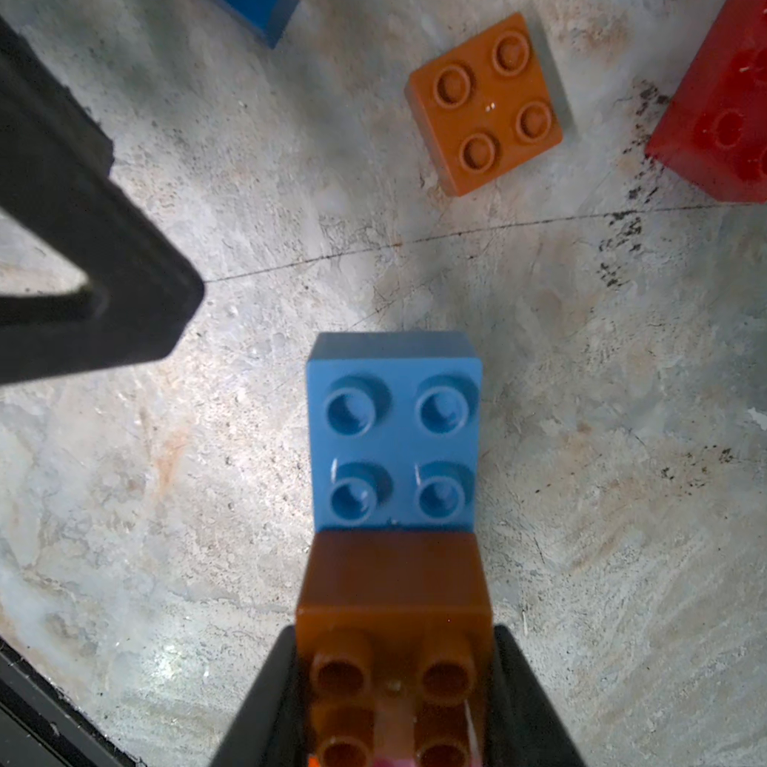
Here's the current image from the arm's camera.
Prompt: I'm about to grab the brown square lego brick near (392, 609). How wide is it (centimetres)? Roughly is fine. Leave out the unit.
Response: 3

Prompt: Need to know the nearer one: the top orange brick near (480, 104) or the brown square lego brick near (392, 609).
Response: brown square lego brick

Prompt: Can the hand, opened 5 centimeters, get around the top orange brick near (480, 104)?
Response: Yes.

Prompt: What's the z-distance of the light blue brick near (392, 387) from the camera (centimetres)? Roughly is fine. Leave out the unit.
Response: 9

